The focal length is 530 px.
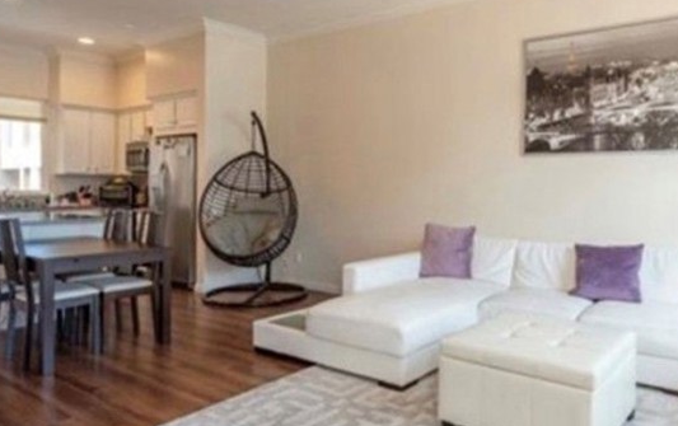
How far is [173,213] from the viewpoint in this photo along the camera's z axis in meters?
6.75

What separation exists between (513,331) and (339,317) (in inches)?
47.2

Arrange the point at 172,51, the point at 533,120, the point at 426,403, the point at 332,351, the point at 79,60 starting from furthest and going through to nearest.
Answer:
the point at 79,60
the point at 172,51
the point at 533,120
the point at 332,351
the point at 426,403

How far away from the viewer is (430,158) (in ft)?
16.6

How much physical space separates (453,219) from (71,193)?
5748mm

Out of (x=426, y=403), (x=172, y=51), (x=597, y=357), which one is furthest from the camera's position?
(x=172, y=51)

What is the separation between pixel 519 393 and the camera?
2.43 meters

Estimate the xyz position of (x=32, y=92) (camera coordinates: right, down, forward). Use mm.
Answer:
(-4019, -1662, 7700)

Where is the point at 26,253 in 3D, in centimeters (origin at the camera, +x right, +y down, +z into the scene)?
(-206, 25, 398)

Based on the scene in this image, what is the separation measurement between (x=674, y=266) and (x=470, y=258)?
154 cm

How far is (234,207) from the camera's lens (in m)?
6.23

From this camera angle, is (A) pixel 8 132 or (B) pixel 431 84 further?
(A) pixel 8 132

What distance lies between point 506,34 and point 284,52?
292 centimetres

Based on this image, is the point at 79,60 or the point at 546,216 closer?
the point at 546,216

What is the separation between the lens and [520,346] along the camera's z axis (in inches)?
99.9

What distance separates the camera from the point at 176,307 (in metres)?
5.66

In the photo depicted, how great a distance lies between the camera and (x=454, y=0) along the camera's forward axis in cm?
475

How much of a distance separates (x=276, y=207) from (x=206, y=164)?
90 centimetres

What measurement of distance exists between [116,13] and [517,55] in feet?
13.7

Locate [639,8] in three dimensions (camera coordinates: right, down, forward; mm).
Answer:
(2249, -1530, 3609)

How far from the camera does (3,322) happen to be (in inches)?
202

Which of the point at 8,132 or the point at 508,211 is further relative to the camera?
the point at 8,132

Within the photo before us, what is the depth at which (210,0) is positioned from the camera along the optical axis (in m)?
5.31
